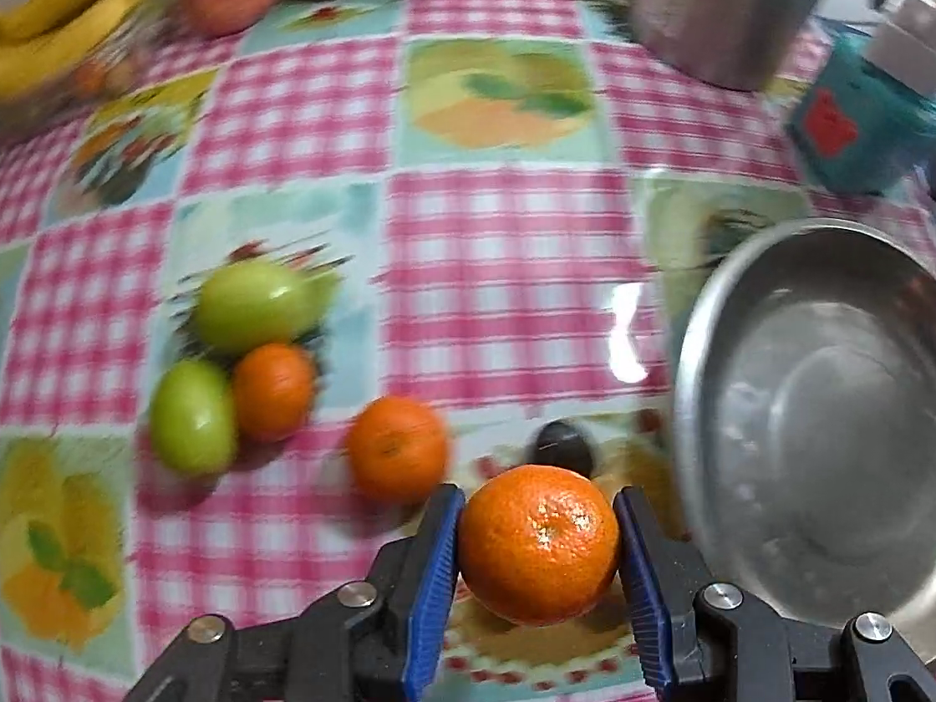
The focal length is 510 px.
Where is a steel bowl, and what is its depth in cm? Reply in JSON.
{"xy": [900, 310], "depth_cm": 24.5}
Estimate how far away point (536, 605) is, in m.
0.093
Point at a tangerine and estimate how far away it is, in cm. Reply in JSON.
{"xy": [538, 546], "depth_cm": 9.3}
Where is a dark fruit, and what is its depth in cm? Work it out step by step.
Location: (563, 443)
Edges: (534, 438), (595, 453)
Apparent size = sqrt((595 - 534)^2 + (453 - 438)^2) = 63 px
Real size: about 2.4 cm
Distance = focal length * real size / apparent size = 510 * 2.4 / 63 = 19.4 cm
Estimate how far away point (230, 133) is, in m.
0.240
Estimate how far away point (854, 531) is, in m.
0.209
